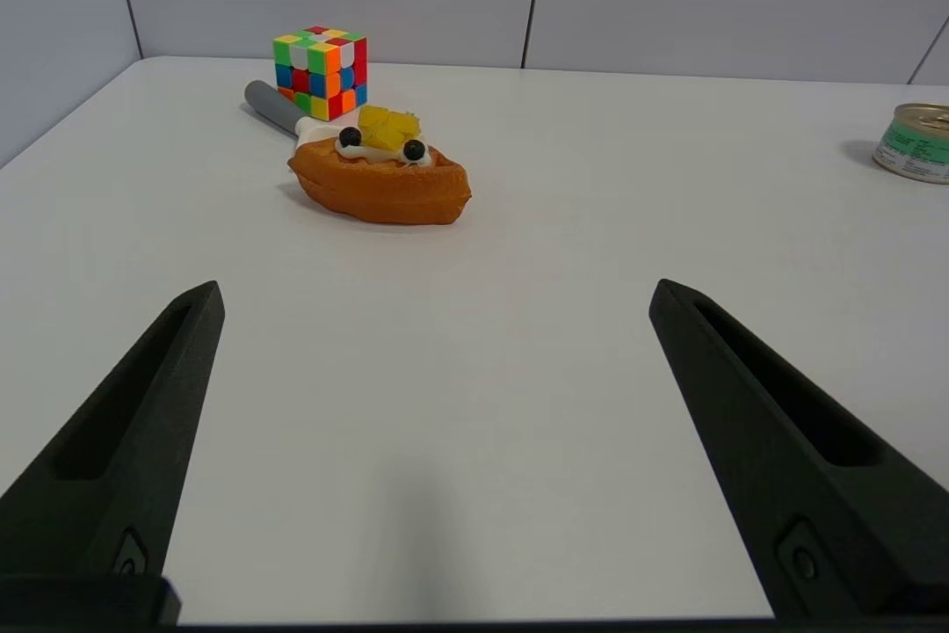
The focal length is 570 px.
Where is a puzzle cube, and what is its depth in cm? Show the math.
Position in the image: (317, 54)
Edge pixels: (276, 73), (366, 73)
Size in the image = 366 - 276 = 90 px
Real size: about 7.5 cm
Distance from the camera = focal length * real size / size in the image = 570 * 7.5 / 90 = 47.5 cm
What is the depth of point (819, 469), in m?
0.073
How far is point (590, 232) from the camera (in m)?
0.352
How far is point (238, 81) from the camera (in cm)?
54.0
